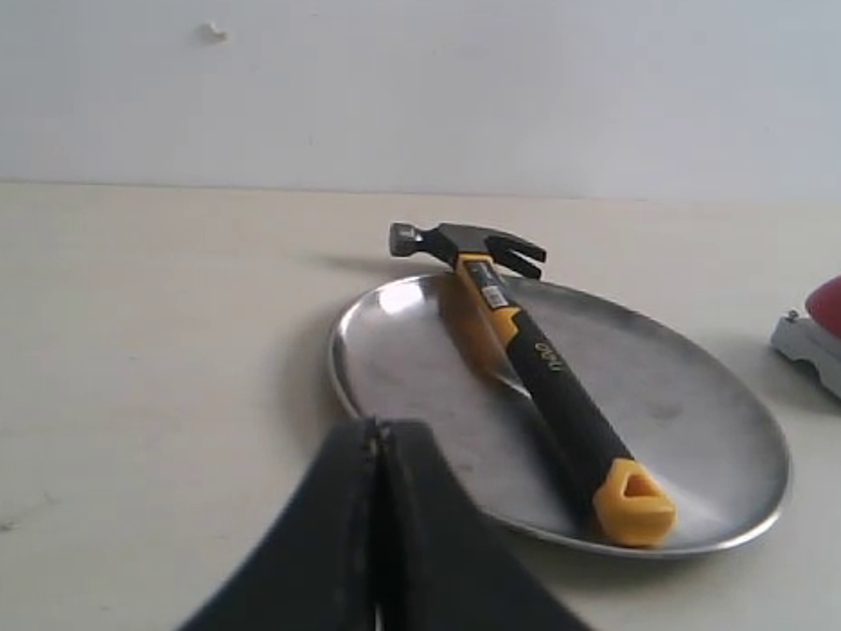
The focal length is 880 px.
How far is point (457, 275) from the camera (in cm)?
60.8
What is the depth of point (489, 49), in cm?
72.2
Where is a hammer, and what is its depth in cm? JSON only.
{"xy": [633, 509], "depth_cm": 39.3}
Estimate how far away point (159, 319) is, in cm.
52.6
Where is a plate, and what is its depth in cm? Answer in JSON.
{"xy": [681, 410], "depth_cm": 52.3}
